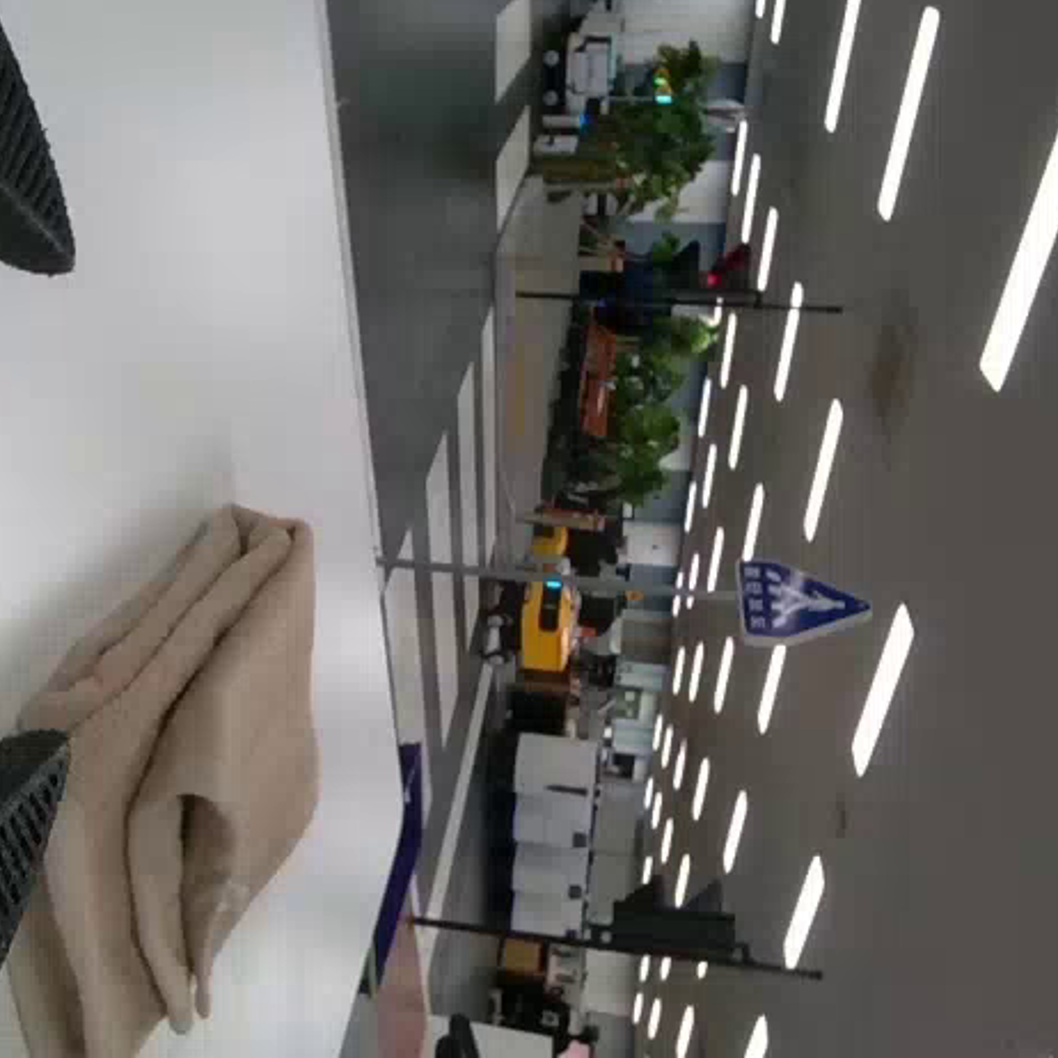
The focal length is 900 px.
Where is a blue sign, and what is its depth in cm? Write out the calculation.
Pixel: (786, 605)
Endpoints: (740, 604), (869, 604)
Size in pixels = 869 - 740 = 129 px
Real size ≈ 49.0 cm
Depth = focal length * real size / size in pixels = 900 * 49.0 / 129 = 341.9 cm
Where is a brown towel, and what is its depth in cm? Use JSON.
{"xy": [182, 701], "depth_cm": 34.5}
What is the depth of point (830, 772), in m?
6.254
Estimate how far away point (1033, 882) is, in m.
3.456
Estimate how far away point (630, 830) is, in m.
9.755
